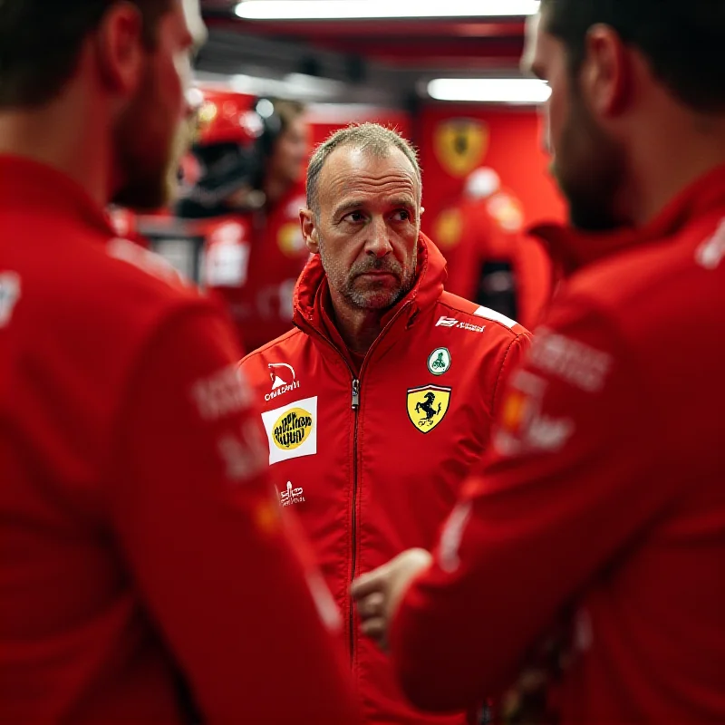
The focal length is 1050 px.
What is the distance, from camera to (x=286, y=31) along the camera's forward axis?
831 cm

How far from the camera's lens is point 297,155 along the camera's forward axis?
5.60m

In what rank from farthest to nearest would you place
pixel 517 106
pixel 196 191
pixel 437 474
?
pixel 517 106 > pixel 196 191 > pixel 437 474

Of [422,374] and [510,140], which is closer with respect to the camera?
[422,374]

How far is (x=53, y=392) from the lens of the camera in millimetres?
1093

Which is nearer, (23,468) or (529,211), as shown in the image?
(23,468)

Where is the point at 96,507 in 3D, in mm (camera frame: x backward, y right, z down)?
(-1104, -280, 153)

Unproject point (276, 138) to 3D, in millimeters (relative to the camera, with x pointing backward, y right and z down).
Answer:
(-5496, -449, -1175)

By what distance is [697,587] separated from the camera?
45.2 inches

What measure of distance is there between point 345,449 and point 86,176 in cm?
114

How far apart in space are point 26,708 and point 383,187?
1.70 m

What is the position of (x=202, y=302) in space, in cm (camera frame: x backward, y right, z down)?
(-115, -18, -7)

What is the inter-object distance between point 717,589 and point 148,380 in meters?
0.65

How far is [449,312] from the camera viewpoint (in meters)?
2.45

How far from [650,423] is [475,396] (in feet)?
3.87

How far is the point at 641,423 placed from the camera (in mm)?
1111

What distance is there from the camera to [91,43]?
3.99 feet

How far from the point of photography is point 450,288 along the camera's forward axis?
29.1ft

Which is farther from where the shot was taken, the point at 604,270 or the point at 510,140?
the point at 510,140

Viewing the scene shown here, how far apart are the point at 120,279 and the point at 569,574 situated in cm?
59

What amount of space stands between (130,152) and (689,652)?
2.86 ft

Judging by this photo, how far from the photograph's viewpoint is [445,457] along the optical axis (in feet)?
7.35

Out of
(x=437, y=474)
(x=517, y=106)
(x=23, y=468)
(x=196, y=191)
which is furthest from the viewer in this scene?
(x=517, y=106)
